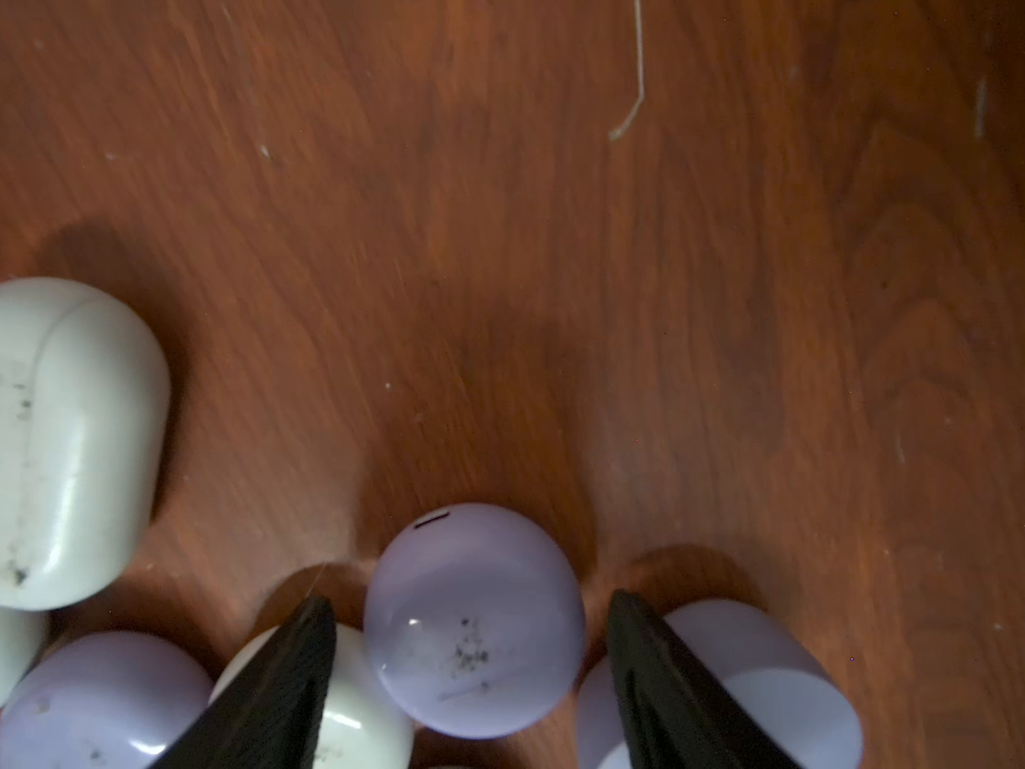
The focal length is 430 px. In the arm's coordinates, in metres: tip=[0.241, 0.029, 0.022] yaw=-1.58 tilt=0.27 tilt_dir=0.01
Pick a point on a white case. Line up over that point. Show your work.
White case: pixel (346, 719)
Going straight down, the gripper lands at: (479, 624)
Offset right in the image ≈ -0.029 m
Offset up in the image ≈ -0.017 m
Image right, in the arm's axes = (cos(yaw), sin(yaw)) = (cos(-1.58), sin(-1.58)) = (-0.009, -1.000)
Image up, in the arm's axes = (-sin(yaw), cos(yaw)) = (1.000, -0.009)
Move = offset right × image right + offset up × image up = -0.029 × (-0.009, -1.000) + (-0.017) × (1.000, -0.009) = (-0.017, 0.029) m
New position = tip + move = (0.241, 0.029) + (-0.017, 0.029) = (0.224, 0.058) m
Length of the move = √((-0.017)² + 0.029²) = 0.034 m
Lined up already (within 0.02 m)? 0.034 ≥ 0.02, so no
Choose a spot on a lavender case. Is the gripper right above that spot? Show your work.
Lavender case: pixel (473, 627)
Going straight down, the gripper lands at: (479, 624)
Offset right in the image ≈ -0.001 m
Offset up in the image ≈ 0.007 m
Image right, in the arm's axes = (cos(yaw), sin(yaw)) = (cos(-1.58), sin(-1.58)) = (-0.009, -1.000)
Image up, in the arm's axes = (-sin(yaw), cos(yaw)) = (1.000, -0.009)
Move = offset right × image right + offset up × image up = -0.001 × (-0.009, -1.000) + 0.007 × (1.000, -0.009) = (0.007, 0.001) m
New position = tip + move = (0.241, 0.029) + (0.007, 0.001) = (0.248, 0.030) m
Length of the move = √(0.007² + 0.001²) = 0.007 m
Lined up (within 0.02 m)? 0.007 < 0.02, so yes
